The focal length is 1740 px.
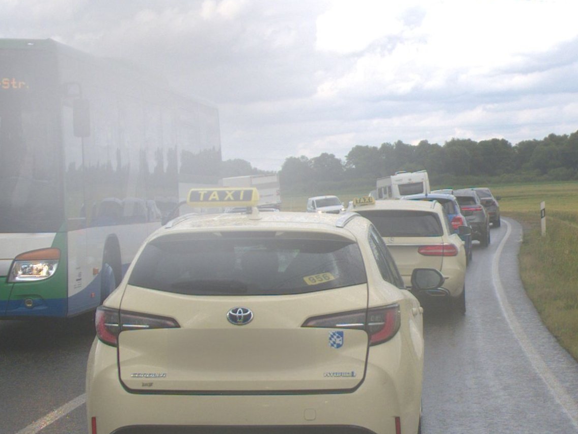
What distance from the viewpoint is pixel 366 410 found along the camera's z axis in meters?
8.21

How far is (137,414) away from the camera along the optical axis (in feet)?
27.3

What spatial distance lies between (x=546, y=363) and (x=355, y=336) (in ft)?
25.6

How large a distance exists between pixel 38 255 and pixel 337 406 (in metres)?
9.90

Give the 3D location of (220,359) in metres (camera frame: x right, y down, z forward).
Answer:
(-0.33, 0.68, 8.36)

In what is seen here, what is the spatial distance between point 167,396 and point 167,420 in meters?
0.12

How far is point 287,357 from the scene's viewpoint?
8279 millimetres

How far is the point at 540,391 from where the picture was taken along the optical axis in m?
13.8

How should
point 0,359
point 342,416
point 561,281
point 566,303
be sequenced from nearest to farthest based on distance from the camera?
point 342,416 → point 0,359 → point 566,303 → point 561,281

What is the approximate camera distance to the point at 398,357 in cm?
836

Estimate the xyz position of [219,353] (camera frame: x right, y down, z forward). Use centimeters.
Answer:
(-33, 65, 835)

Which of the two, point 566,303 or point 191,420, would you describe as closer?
point 191,420

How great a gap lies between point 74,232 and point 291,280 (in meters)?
7.88

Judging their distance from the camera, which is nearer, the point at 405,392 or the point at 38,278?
the point at 405,392

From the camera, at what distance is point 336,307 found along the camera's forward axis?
27.4 ft

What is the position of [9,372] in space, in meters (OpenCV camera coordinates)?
(-2.47, 1.36, 15.51)

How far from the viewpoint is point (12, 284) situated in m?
17.8

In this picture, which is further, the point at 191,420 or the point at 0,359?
the point at 0,359

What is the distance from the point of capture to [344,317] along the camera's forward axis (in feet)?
27.3

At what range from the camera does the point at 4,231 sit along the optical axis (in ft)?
58.5

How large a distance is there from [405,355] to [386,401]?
258 mm

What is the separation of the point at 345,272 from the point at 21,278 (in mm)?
9268

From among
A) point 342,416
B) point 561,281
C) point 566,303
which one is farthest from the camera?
point 561,281
